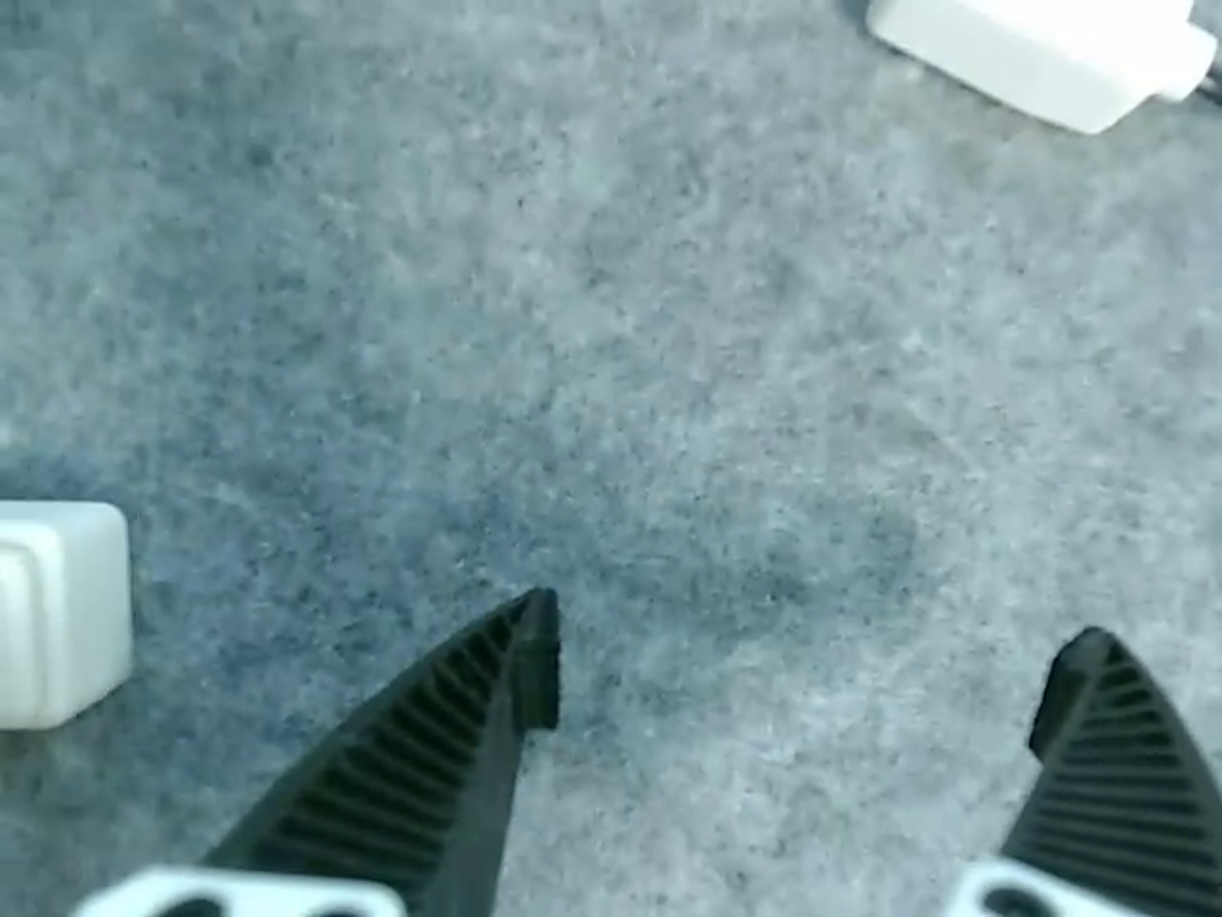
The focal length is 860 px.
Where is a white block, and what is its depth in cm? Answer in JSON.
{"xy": [58, 614], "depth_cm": 12.1}
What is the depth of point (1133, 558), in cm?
14.5
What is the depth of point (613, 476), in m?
0.144
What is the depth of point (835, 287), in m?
0.152
